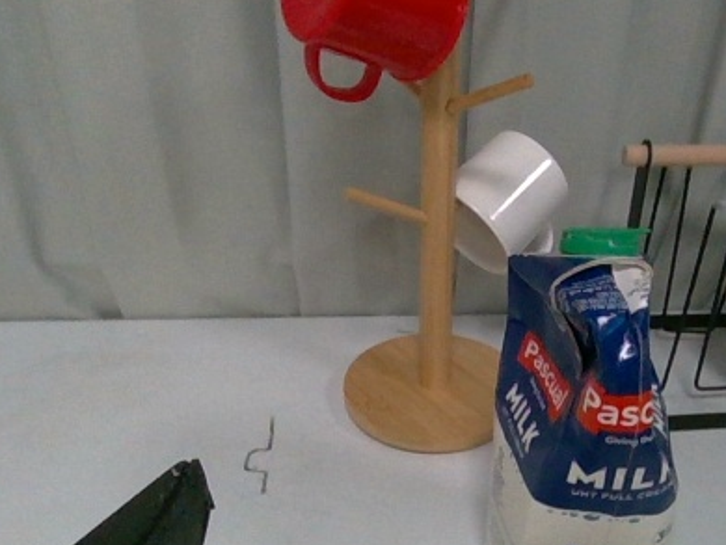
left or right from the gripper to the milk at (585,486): right
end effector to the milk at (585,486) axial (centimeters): 13.6
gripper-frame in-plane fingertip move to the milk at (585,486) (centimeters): right 5.1 and down 13.0
